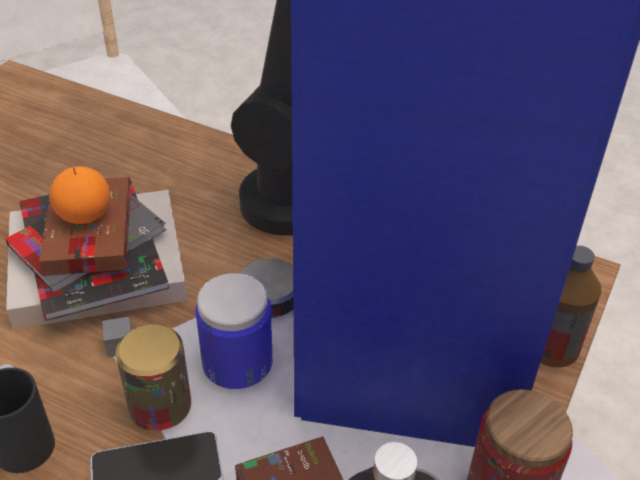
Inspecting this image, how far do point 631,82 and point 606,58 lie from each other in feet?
7.705

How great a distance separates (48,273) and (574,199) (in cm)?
66.8

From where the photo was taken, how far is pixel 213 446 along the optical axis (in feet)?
3.127

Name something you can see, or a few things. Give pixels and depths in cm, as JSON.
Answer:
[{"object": "box", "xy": [90, 238], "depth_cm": 108.2}, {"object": "jar", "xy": [234, 330], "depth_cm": 94.8}]

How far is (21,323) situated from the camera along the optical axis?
108.3cm

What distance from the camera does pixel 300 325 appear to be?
88.2cm

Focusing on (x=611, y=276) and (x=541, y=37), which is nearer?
(x=541, y=37)

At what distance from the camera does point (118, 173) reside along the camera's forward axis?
1.326 m

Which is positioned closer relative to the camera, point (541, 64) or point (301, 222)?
point (541, 64)

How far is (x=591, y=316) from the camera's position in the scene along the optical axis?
1.006 meters

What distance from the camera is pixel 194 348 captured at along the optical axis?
1068 mm

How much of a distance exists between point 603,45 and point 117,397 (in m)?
0.687

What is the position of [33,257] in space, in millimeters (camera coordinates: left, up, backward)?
(372, -23, -1093)

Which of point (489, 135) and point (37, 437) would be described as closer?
point (489, 135)

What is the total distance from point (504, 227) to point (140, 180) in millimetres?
729

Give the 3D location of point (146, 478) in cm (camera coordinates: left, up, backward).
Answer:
(19.0, -26.1, -92.2)

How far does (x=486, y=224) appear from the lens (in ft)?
2.434

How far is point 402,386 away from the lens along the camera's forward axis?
3.003 ft
